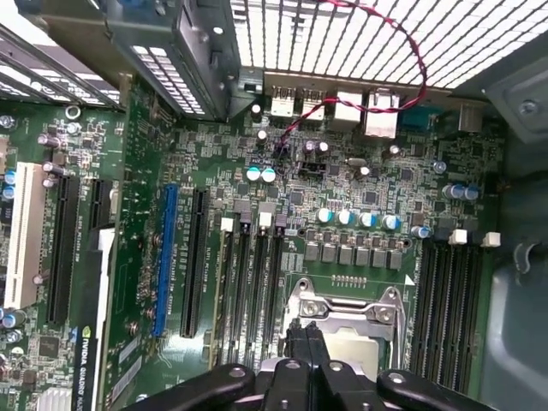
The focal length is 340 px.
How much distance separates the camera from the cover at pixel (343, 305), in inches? 8.1in
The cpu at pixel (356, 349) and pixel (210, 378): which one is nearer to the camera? Pixel (210, 378)
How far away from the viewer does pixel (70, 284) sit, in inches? 8.2in
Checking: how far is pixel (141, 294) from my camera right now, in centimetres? 17.1cm
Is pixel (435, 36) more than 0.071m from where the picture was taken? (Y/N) Y
